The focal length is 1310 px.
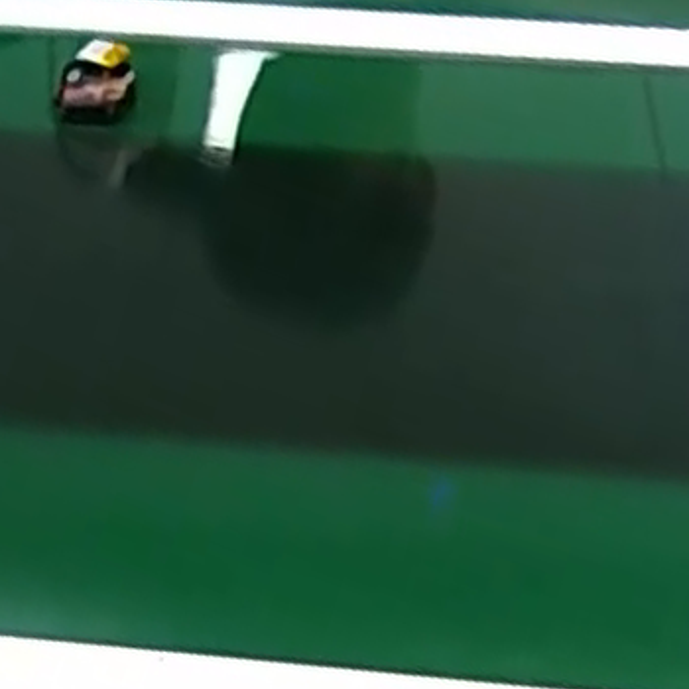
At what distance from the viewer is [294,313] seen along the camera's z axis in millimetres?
1008

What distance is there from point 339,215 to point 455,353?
0.165 metres

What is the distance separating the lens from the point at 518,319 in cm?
108.8

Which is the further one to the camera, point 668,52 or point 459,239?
point 459,239

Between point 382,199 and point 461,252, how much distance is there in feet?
0.285

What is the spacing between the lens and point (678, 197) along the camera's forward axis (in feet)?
3.429

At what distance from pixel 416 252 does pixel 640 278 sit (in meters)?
0.182

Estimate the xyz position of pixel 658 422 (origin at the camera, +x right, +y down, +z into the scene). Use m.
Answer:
(0.253, 0.063, 1.073)

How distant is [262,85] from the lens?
1000 mm

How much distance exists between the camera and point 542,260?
3.533 feet

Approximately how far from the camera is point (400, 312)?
1067 mm

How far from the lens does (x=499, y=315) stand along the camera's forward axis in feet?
3.570

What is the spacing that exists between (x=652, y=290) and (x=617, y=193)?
83 mm

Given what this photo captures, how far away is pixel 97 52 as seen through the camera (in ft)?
2.199

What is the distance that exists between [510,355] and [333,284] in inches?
6.76

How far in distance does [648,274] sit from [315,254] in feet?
0.896

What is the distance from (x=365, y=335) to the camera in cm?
105.0

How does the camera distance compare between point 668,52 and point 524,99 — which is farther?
point 524,99

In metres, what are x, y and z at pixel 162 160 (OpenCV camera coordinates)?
(-0.144, -0.145, 1.033)

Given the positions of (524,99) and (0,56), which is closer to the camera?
(0,56)

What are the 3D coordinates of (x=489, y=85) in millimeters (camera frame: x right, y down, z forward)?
(113, -202, 1033)
